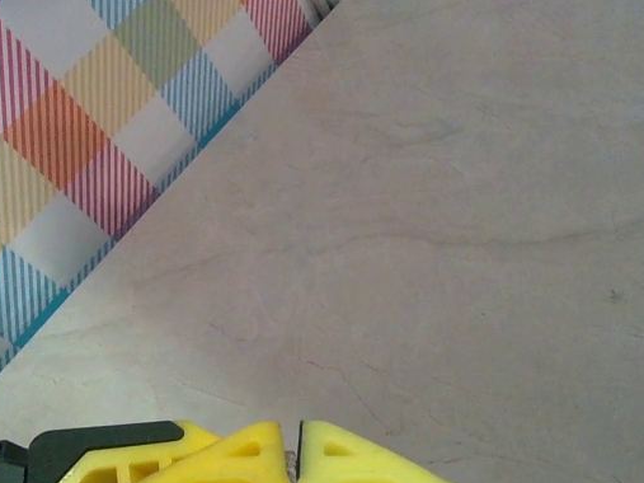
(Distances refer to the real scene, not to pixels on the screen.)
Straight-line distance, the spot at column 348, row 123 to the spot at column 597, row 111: 0.22 m.
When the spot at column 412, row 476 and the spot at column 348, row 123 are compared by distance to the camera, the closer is the spot at column 412, row 476.
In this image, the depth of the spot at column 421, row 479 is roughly 0.07 m.
